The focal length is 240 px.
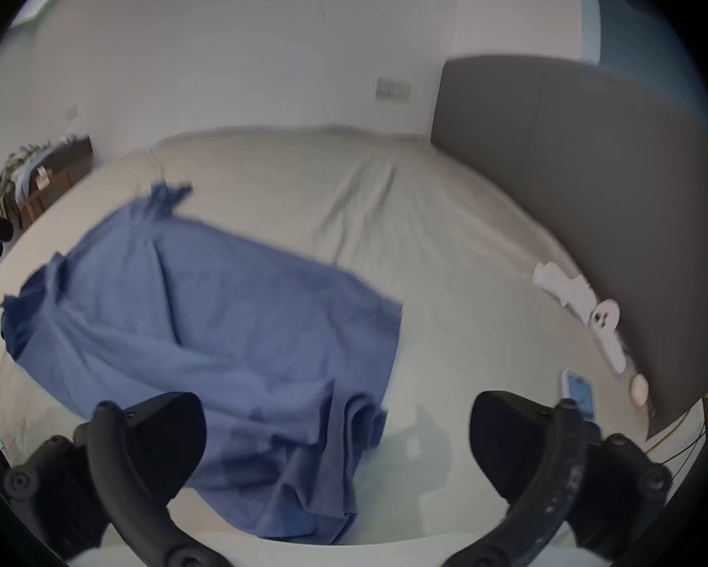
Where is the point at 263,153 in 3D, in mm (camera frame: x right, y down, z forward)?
(-285, -415, 640)

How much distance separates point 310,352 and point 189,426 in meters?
0.16

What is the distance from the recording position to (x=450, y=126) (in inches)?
35.10

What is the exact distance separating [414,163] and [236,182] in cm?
55.3

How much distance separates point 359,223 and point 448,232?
165 mm

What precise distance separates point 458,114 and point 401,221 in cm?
84.8

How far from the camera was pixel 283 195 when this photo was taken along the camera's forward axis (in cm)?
43.1

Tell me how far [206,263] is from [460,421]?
34.9 cm

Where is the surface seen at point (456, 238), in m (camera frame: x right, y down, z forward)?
(0.184, -0.079, 0.392)

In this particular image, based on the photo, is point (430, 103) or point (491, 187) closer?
point (491, 187)

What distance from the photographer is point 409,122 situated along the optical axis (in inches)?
42.36

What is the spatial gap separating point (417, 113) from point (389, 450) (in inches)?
55.51

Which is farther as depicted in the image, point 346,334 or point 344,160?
point 344,160

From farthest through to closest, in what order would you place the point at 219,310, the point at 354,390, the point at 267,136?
the point at 267,136, the point at 219,310, the point at 354,390

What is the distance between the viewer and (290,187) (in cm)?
46.1

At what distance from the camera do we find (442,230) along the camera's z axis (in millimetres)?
407

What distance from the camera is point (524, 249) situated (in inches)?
15.72

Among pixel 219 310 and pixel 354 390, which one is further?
pixel 219 310

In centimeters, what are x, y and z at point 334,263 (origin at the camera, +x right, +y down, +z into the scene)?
(-2.6, -2.6, 30.7)

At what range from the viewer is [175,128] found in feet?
2.95

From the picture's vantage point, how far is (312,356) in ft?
0.70

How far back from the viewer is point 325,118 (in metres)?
1.04

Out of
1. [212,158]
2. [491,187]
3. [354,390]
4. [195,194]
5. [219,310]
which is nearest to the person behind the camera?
[354,390]
